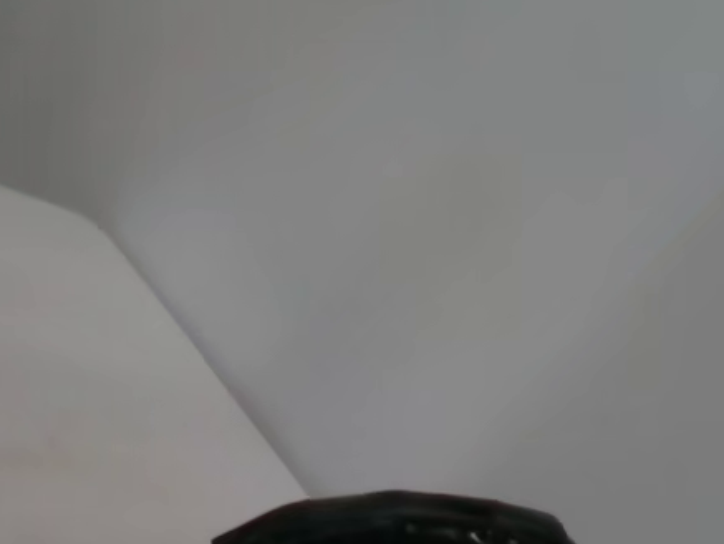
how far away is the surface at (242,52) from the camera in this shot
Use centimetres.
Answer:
75.1 centimetres
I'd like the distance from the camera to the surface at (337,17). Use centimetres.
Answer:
69.3 centimetres
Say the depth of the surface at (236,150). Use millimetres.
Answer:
734 millimetres
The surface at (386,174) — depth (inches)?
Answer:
25.1 inches
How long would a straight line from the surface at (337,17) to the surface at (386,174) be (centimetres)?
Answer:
13.1 centimetres
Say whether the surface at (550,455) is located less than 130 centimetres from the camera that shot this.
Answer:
Yep
